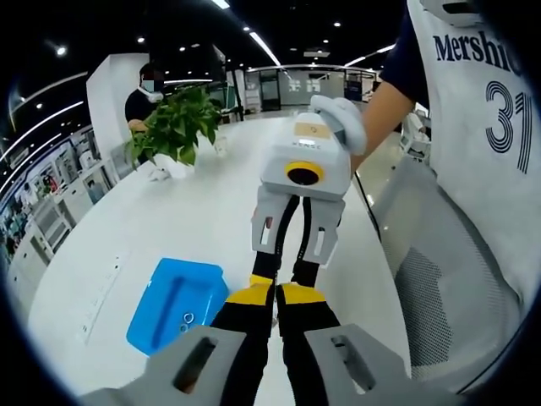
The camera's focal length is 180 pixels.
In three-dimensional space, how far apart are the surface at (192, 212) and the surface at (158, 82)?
Approx. 141.2 cm

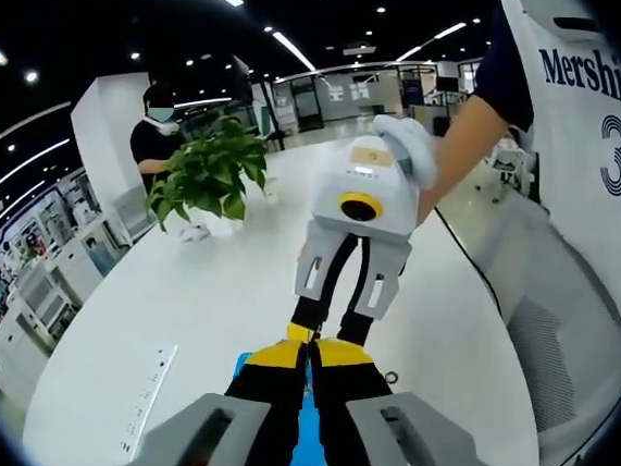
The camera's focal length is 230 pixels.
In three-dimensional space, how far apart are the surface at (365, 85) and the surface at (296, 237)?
Approx. 632.5 cm

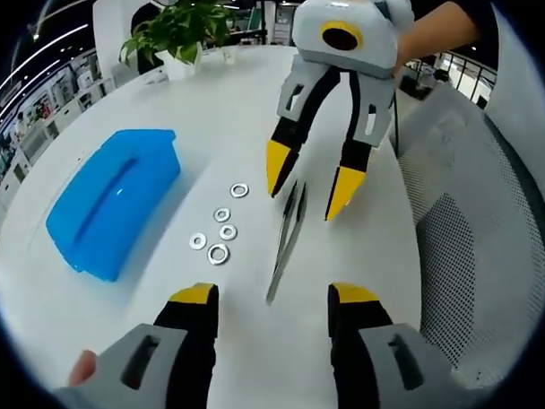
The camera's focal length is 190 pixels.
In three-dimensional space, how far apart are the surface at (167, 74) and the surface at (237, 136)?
Approx. 57.2 cm

